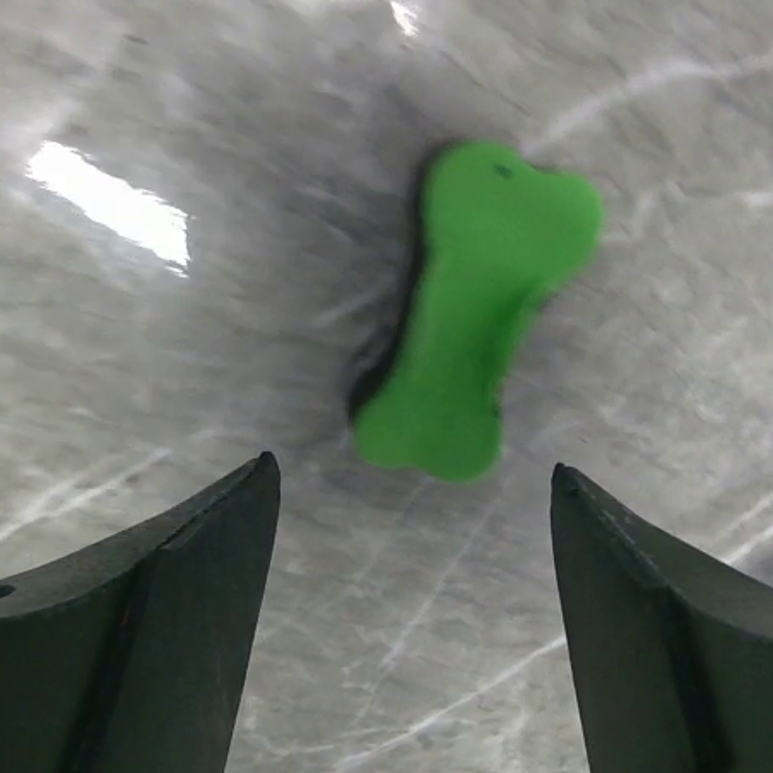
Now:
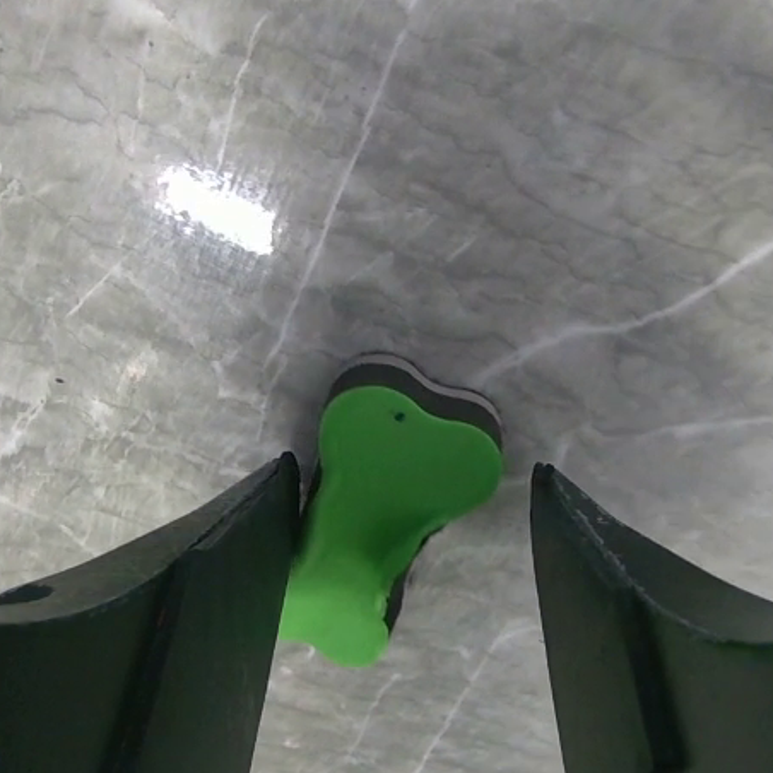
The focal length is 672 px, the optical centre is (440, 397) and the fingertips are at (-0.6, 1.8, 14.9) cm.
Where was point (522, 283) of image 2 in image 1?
[642, 2]
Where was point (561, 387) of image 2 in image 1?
[659, 133]
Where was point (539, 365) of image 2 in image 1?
[644, 103]
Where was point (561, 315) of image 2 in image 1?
[672, 47]
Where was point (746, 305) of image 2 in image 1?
out of view
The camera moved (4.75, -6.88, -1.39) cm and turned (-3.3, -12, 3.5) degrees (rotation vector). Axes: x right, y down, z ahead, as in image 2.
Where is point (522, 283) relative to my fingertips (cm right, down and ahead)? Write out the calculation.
In image 1: (642, 2)
Lens distortion: small
Without the rotation = (642, 2) rotated by (3.3, 12, -3.5) degrees = (790, -109)
Shift in y = -109 - 283 = -392 px
Pixels from centre = -109 - 397 = -506 px
Depth = (focal length * move down - pixels from centre * move ahead) / shift = (672 * (-6.88) - (-506) * (-1.39)) / (-392) = (-4623.36 - 703.34) / (-392) = -5326.7 / (-392) = 13.6 cm
Right of the camera = (x - centre x) * depth / focal length = (522 - 440) * 13.6 / 672 = 1.7 cm
Down from the camera = (y - centre y) * depth / focal length = (283 - 397) * 13.6 / 672 = -2.3 cm
Offset = (right, down, depth) - fingertips = (1.7, -2.3, 13.6) - (-0.6, 1.8, 14.9) = (2.3, -4.1, -1.3) cm
Between the fingers? no
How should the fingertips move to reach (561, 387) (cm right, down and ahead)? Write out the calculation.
In image 1: (659, 133)
Lens distortion: small
Without the rotation = (659, 133) rotated by (3.3, 12, -3.5) degrees = (817, 39)
Shift in y = 39 - 387 = -348 px
Pixels from centre = 39 - 397 = -358 px
Depth = (focal length * move down - pixels from centre * move ahead) / shift = (672 * (-6.88) - (-358) * (-1.39)) / (-348) = (-4623.36 - 497.62) / (-348) = -5120.98 / (-348) = 14.7 cm
Right of the camera = (x - centre x) * depth / focal length = (561 - 440) * 14.7 / 672 = 2.6 cm
Down from the camera = (y - centre y) * depth / focal length = (387 - 397) * 14.7 / 672 = -0.2 cm
Offset = (right, down, depth) - fingertips = (2.6, -0.2, 14.7) - (-0.6, 1.8, 14.9) = (3.2, -2.0, -0.2) cm
Between the fingers? maybe
